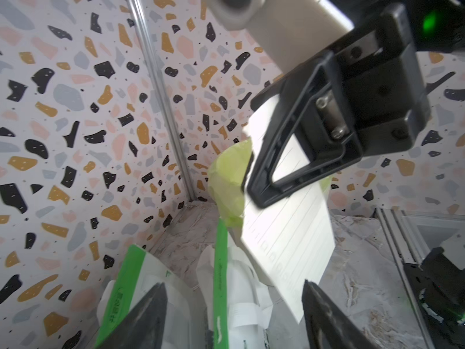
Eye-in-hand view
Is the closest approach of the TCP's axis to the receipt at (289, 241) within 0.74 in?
no
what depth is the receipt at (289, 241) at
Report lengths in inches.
around 5.0 in
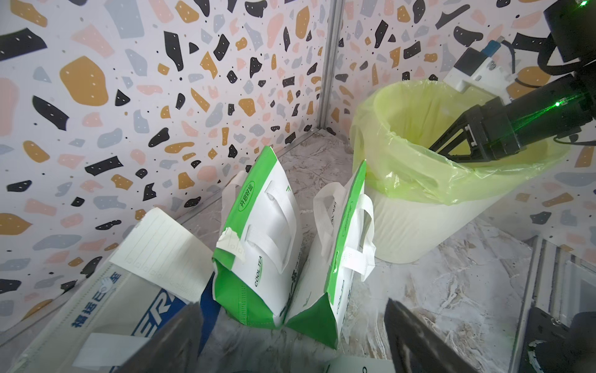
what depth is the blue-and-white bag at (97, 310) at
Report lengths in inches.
around 8.1 in
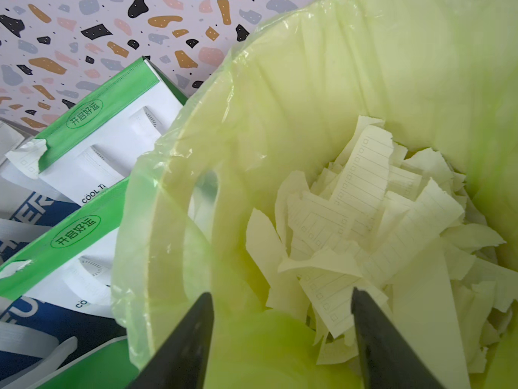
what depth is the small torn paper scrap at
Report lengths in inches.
around 11.5 in
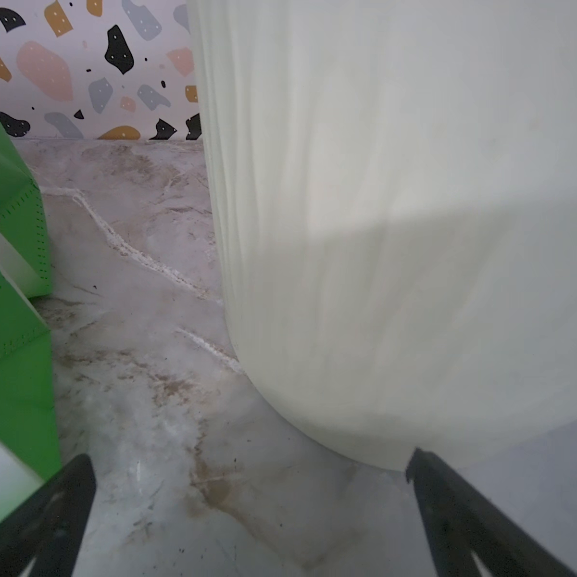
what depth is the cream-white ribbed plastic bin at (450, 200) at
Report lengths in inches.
around 2.4 in
